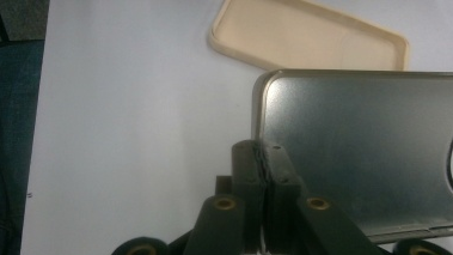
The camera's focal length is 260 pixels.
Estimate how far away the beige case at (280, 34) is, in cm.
23.6
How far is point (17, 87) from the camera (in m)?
0.227
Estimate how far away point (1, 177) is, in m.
0.223
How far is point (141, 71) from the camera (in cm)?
20.2
